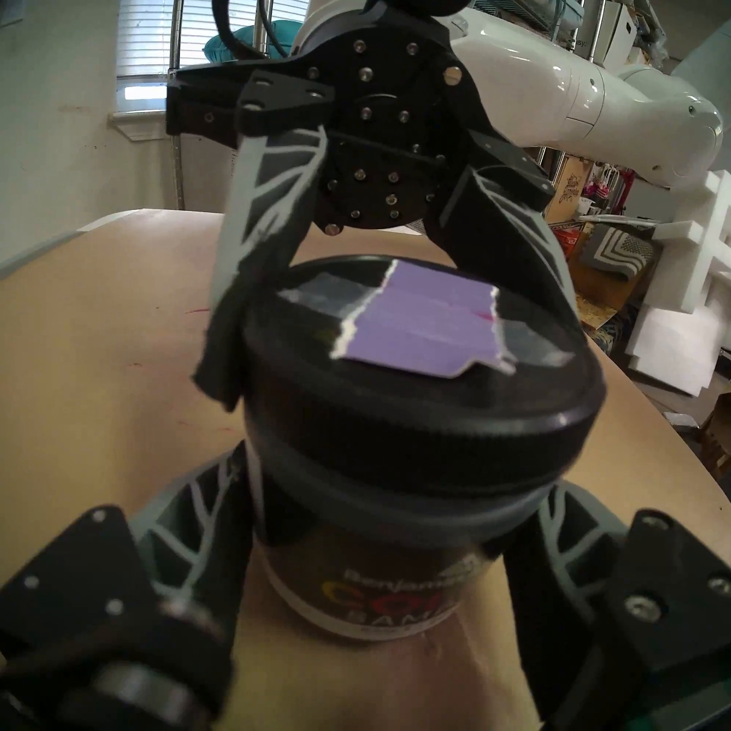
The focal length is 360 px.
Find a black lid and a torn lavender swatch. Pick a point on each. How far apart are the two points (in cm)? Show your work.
Black lid: at (482, 432), depth ≈ 5.3 cm
Torn lavender swatch: at (429, 321), depth ≈ 7.2 cm
Offset in the image plane ≈ 2.0 cm
Depth offset = 7.2 − 5.3 = 1.9 cm
Total distance = √(offset in the image plane² + depth offset²) = √(2.0² + 1.9²) = 2.8 cm
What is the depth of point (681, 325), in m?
1.642
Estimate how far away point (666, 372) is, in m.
1.764
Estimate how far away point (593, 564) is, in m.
0.066
